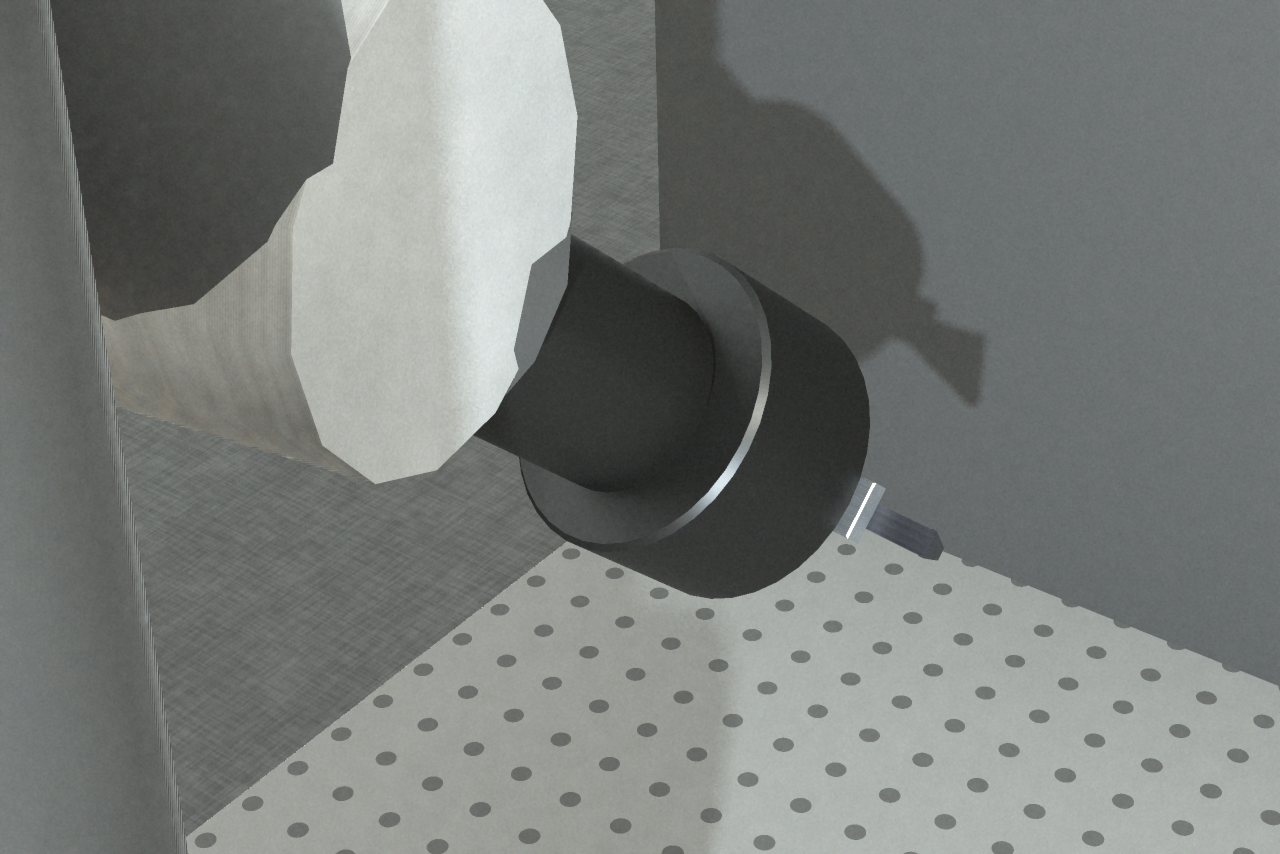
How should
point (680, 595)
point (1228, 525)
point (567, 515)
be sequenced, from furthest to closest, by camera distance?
point (680, 595) → point (1228, 525) → point (567, 515)

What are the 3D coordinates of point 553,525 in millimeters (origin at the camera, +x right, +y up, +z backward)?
(-23, -26, -565)

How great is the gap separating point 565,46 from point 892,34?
2.324 meters

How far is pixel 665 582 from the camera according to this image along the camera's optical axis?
1.898 ft

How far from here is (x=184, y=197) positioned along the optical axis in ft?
1.148

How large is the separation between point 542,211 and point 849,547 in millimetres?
391

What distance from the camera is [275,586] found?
6.537 ft

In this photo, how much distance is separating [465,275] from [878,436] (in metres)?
0.401

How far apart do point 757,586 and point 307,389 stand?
0.663 feet

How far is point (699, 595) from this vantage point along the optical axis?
585mm

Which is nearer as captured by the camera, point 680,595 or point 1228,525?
point 1228,525

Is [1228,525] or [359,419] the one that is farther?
[1228,525]

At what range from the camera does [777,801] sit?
71.8 centimetres

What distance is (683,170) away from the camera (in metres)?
0.823

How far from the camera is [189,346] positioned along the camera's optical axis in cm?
40.8

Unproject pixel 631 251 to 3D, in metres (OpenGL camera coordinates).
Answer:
(-0.010, 0.206, -2.513)

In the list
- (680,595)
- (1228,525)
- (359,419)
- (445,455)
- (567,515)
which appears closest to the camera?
(359,419)

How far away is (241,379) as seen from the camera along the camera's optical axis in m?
0.408

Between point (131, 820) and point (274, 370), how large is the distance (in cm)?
14.6

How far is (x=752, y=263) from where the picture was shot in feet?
2.701

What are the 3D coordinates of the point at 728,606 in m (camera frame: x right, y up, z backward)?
(0.033, -0.068, -0.806)

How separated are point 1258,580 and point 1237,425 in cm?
6.1
